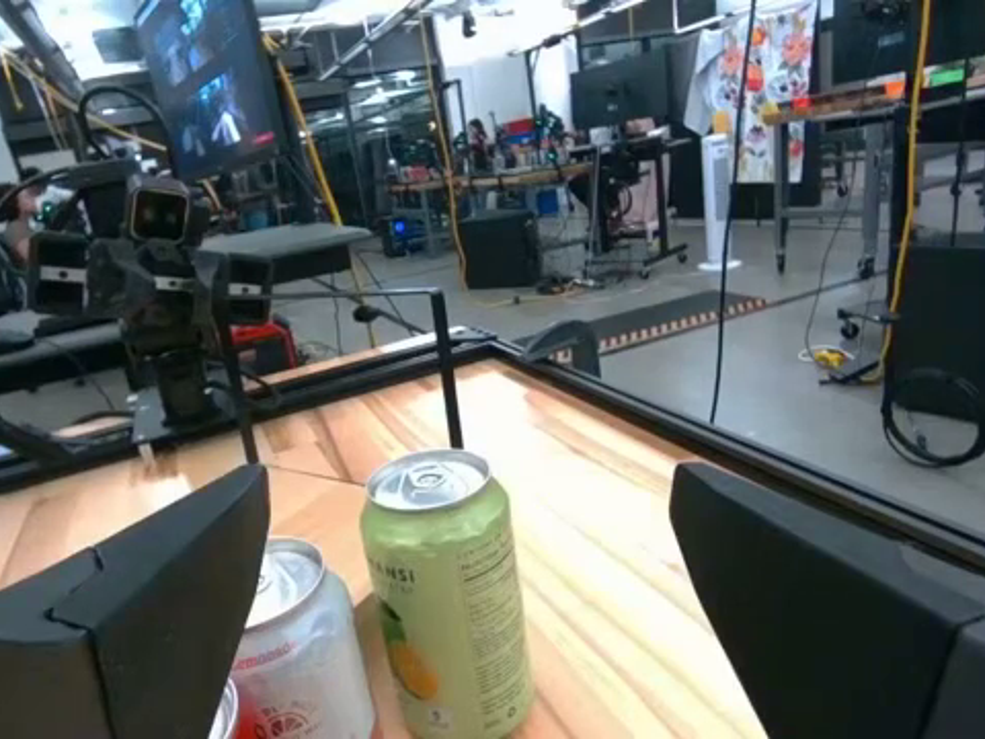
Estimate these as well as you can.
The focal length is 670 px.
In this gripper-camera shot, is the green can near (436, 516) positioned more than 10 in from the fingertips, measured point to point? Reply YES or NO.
NO.

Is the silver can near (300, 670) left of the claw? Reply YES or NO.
YES.

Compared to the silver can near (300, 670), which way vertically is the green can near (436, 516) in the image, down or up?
Up.

